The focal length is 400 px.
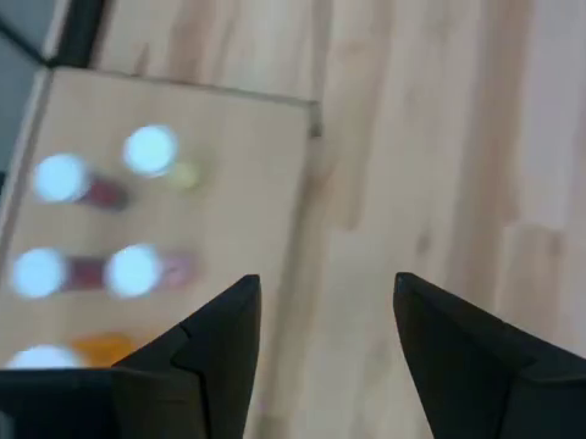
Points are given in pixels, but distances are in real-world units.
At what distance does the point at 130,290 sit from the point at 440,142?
0.248m

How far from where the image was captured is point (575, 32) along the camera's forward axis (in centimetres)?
31.7

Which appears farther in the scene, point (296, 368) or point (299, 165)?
point (296, 368)

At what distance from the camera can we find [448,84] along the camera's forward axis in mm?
318

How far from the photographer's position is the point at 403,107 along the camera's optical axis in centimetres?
31.8

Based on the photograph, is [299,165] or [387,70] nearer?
[299,165]

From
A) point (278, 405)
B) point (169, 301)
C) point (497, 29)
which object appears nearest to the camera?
point (169, 301)

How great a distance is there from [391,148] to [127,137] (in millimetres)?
198

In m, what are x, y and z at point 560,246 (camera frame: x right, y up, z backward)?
(0.202, -0.021, -0.296)

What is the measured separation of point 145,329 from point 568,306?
0.303 metres

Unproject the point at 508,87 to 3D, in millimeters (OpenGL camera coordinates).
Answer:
(172, 106, -315)

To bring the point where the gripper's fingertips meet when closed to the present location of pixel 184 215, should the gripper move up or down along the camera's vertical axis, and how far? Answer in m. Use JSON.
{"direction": "up", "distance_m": 0.023}

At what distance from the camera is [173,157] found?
0.706 feet

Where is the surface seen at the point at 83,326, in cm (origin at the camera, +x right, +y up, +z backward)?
(-14.2, -7.3, -26.5)

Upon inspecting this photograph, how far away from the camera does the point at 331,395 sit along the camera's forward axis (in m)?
0.293

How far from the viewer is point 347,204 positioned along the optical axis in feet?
1.019

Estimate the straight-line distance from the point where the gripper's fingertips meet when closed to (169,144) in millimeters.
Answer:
143

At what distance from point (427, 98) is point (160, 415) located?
0.323 m

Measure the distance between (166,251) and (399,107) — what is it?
8.30 inches

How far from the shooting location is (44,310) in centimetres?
26.8

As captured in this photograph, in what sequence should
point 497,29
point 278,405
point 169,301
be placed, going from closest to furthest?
point 169,301 → point 278,405 → point 497,29

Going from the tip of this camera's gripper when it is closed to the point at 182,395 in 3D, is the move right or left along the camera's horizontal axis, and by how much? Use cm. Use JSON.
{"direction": "left", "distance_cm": 2.4}

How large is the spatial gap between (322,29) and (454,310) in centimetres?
30.7

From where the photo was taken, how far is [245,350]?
0.276 ft

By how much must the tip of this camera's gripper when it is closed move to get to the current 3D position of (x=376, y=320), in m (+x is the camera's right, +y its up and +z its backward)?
(0.054, -0.056, -0.188)

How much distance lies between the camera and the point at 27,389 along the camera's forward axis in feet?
0.115

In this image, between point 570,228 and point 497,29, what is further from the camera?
point 497,29
